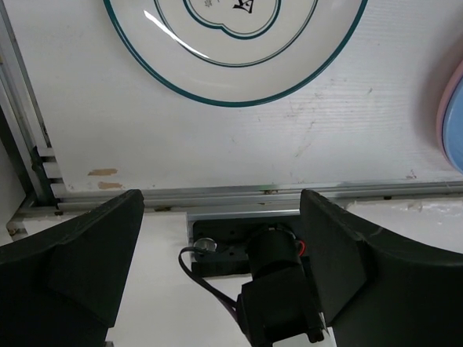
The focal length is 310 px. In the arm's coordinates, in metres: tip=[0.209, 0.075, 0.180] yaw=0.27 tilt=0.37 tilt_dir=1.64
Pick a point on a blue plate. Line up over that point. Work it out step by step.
Blue plate: pixel (461, 119)
Going straight down, the gripper lands at: (212, 103)
Offset right in the picture ≈ 0.259 m
Offset up in the picture ≈ -0.034 m
Picture right, in the arm's axes = (cos(yaw), sin(yaw)) = (cos(0.27), sin(0.27)) = (0.964, 0.267)
Picture up, in the arm's axes = (-sin(yaw), cos(yaw)) = (-0.267, 0.964)
Move = offset right × picture right + offset up × picture up = 0.259 × (0.964, 0.267) + (-0.034) × (-0.267, 0.964) = (0.259, 0.036) m
Target = tip + move = (0.209, 0.075) + (0.259, 0.036) = (0.468, 0.111) m
Length of the move = √(0.259² + 0.036²) = 0.261 m
Lined up to begin with (within 0.02 m)? 0.261 ≥ 0.02, so no
